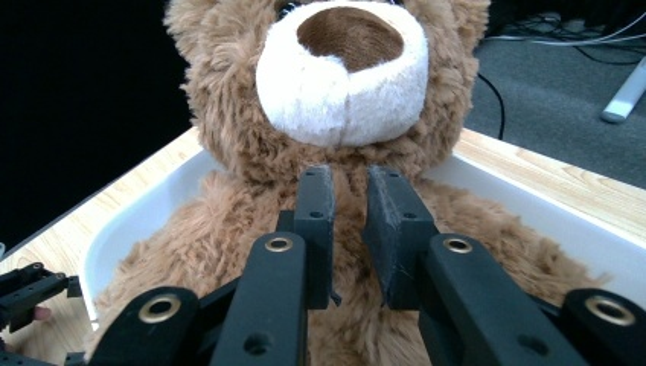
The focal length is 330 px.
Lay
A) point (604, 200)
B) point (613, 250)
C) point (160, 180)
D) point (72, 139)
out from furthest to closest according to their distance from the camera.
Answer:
1. point (72, 139)
2. point (604, 200)
3. point (160, 180)
4. point (613, 250)

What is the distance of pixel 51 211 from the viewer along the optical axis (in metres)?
1.005

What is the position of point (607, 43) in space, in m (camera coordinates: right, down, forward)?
(1.268, -0.620, 1.466)

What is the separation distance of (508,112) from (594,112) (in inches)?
11.37

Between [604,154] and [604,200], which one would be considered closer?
[604,200]

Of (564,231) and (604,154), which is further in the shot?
(604,154)

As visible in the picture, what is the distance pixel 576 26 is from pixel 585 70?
36.5cm

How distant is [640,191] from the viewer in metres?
0.303

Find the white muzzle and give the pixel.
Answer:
(343, 84)

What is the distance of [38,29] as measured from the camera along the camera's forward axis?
78.2 centimetres

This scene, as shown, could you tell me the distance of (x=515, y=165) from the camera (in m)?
0.348

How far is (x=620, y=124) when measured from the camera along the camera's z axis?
3.791 feet

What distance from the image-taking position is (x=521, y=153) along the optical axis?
35.7cm

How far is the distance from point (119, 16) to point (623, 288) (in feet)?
3.601

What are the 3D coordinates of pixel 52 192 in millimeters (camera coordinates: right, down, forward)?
(-808, 31, 984)

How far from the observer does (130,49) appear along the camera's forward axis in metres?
0.925

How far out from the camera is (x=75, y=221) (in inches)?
16.50

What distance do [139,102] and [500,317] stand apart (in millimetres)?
1169
